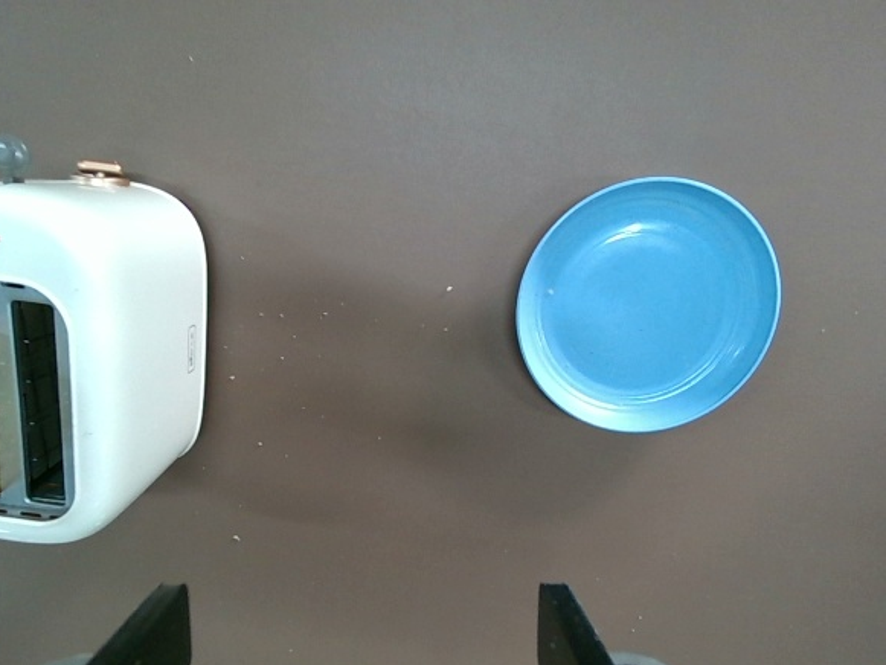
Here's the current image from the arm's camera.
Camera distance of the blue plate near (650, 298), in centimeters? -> It's about 46.6 cm away.
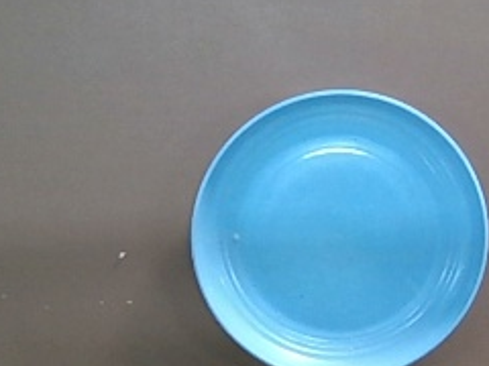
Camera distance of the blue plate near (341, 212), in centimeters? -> It's about 54.2 cm away.
